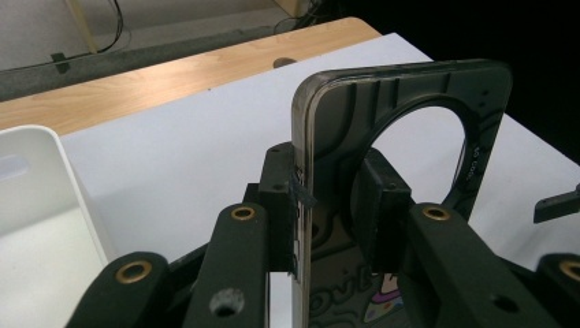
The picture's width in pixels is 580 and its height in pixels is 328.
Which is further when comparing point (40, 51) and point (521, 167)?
point (40, 51)

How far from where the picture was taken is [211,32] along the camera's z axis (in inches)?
65.72

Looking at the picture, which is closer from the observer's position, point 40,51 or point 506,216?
point 506,216

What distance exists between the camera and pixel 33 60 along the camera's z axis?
1.310 meters

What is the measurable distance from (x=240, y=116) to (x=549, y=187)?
1.389 ft

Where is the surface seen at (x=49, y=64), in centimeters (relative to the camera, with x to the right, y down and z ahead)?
(-106.8, -44.3, 131.1)

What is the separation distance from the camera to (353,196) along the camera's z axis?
0.285 feet

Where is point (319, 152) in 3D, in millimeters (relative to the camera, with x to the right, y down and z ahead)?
(8, -3, 80)

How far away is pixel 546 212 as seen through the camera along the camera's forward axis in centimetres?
27.8

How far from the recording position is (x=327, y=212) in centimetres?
8.6

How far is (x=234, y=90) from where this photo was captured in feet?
1.341

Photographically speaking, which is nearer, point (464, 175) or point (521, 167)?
point (464, 175)

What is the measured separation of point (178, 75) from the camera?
1.435ft

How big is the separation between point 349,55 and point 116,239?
0.437m

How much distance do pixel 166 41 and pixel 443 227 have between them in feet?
5.776

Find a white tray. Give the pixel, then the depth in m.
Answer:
(43, 205), 0.255 m

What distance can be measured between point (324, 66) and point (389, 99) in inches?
16.69

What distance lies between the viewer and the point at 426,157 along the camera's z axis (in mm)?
395
